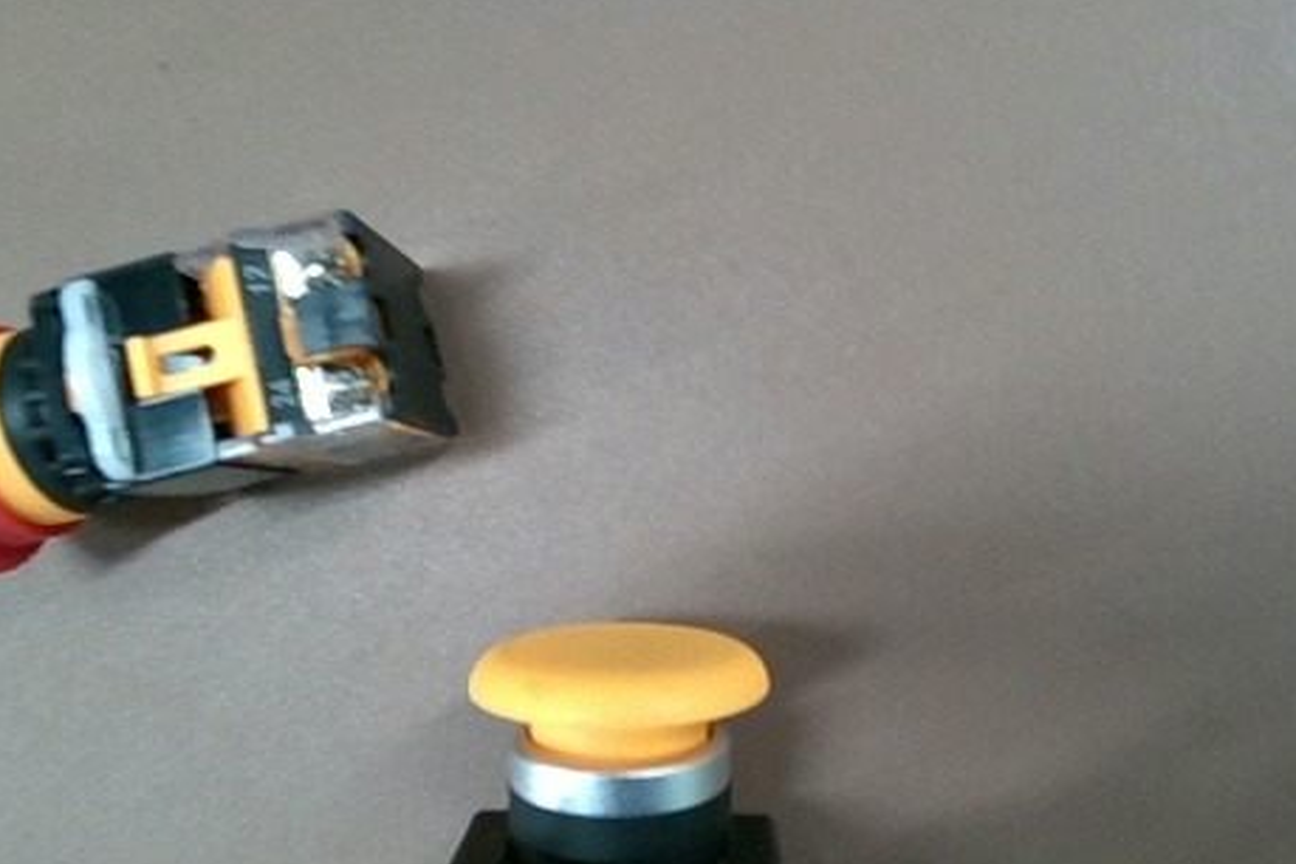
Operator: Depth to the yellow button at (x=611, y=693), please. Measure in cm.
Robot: Depth: 13.6 cm.
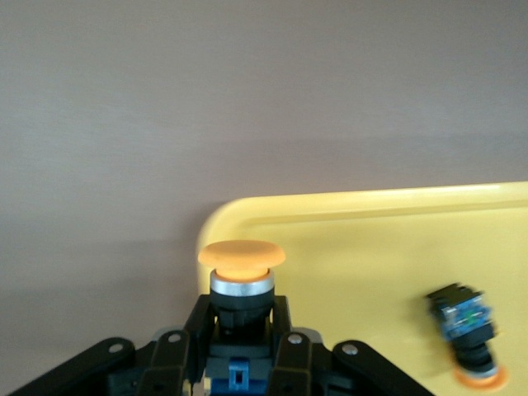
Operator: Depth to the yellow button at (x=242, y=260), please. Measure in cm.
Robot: Depth: 14.0 cm.
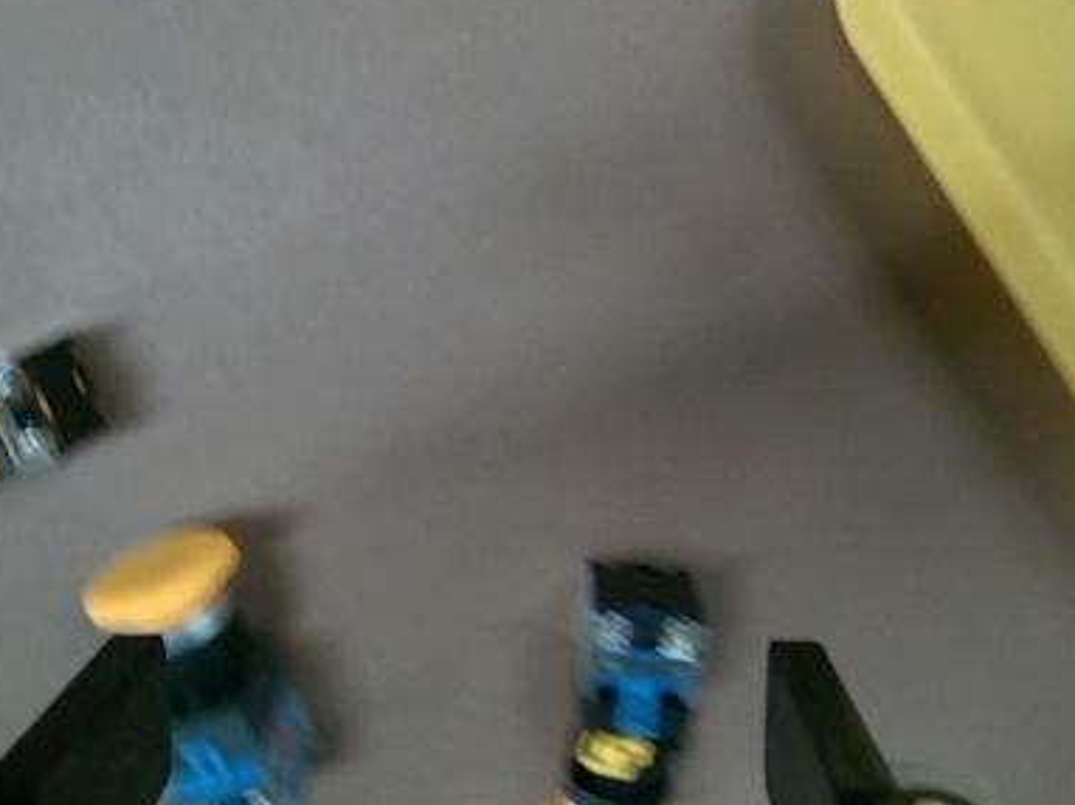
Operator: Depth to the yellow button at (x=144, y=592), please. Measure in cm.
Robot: Depth: 27.5 cm.
